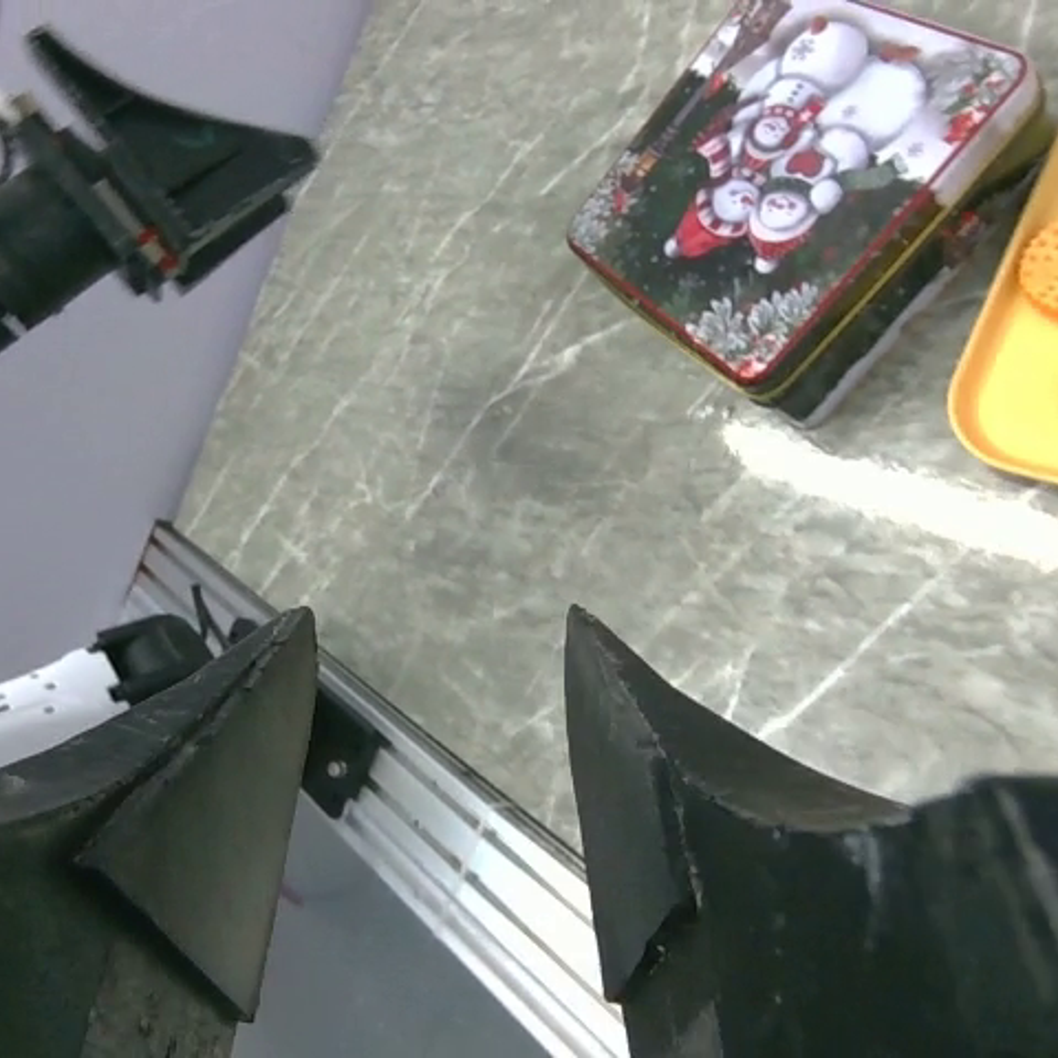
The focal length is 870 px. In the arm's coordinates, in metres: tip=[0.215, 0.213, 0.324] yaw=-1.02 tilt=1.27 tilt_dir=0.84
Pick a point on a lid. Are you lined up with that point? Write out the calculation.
Lid: pixel (825, 122)
Where the gripper would land if lowered vertically: (956, 716)
Offset right in the image ≈ 0.002 m
Offset up in the image ≈ 0.264 m
Image right, in the arm's axes = (cos(yaw), sin(yaw)) = (cos(-1.02), sin(-1.02)) = (0.523, -0.852)
Image up, in the arm's axes = (-sin(yaw), cos(yaw)) = (0.852, 0.523)
Move = offset right × image right + offset up × image up = 0.002 × (0.523, -0.852) + 0.264 × (0.852, 0.523) = (0.226, 0.136) m
New position = tip + move = (0.215, 0.213) + (0.226, 0.136) = (0.441, 0.349) m
Distance to move = √(0.226² + 0.136²) = 0.264 m
Lined up (within 0.02 m)? 0.264 ≥ 0.02, so no
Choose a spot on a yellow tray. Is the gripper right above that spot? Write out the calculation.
Yellow tray: pixel (1010, 417)
Where the gripper would land if lowered vertically: (956, 716)
Offset right in the image ≈ 0.040 m
Offset up in the image ≈ 0.127 m
Image right, in the arm's axes = (cos(yaw), sin(yaw)) = (cos(-1.02), sin(-1.02)) = (0.523, -0.852)
Image up, in the arm's axes = (-sin(yaw), cos(yaw)) = (0.852, 0.523)
Move = offset right × image right + offset up × image up = 0.040 × (0.523, -0.852) + 0.127 × (0.852, 0.523) = (0.129, 0.032) m
New position = tip + move = (0.215, 0.213) + (0.129, 0.032) = (0.344, 0.245) m
Distance to move = √(0.129² + 0.032²) = 0.133 m
Lined up (within 0.02 m)? 0.133 ≥ 0.02, so no
